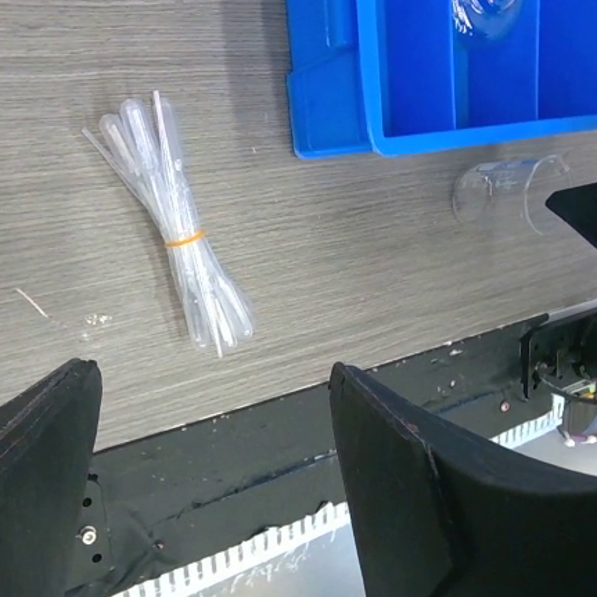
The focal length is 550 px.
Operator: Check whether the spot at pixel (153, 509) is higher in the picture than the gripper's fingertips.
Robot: no
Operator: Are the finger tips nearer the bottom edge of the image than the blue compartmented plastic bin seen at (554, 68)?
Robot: yes
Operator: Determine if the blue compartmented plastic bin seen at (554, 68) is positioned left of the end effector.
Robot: no
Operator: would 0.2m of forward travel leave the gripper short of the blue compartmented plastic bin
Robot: yes
